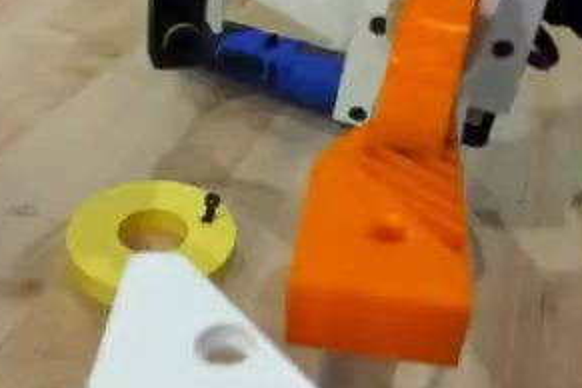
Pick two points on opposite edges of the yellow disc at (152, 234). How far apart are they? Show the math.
Real span: about 8.7 cm
Endpoints: (69, 256), (230, 215)
Apparent span = sqrt((230 - 69)^2 + (256 - 215)^2) = 166 px
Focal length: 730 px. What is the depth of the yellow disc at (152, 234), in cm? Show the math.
Depth = focal length * real span / apparent span = 730 * 8.7 / 166 = 38.3 cm
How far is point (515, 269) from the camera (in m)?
0.42
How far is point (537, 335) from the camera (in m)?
0.38
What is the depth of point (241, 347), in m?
0.13
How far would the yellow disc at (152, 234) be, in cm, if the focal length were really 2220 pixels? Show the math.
Depth = focal length * real span / apparent span = 2220 * 8.7 / 166 = 116.3 cm
